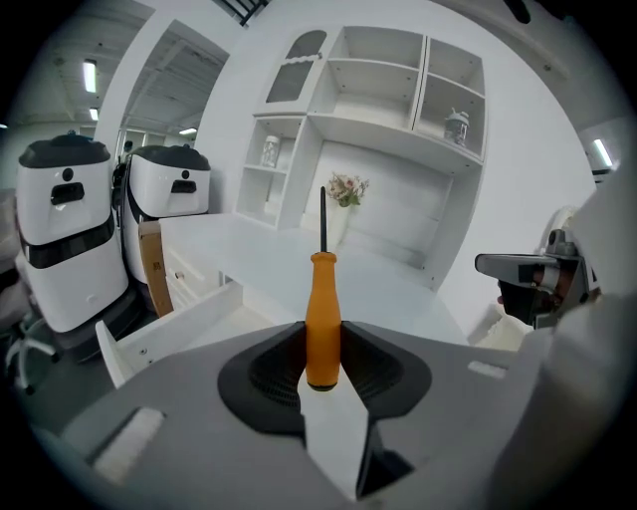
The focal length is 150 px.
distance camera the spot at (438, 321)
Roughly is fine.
0.32 m.

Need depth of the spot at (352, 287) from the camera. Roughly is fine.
0.38 m.

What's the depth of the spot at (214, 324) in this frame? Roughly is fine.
0.29 m.

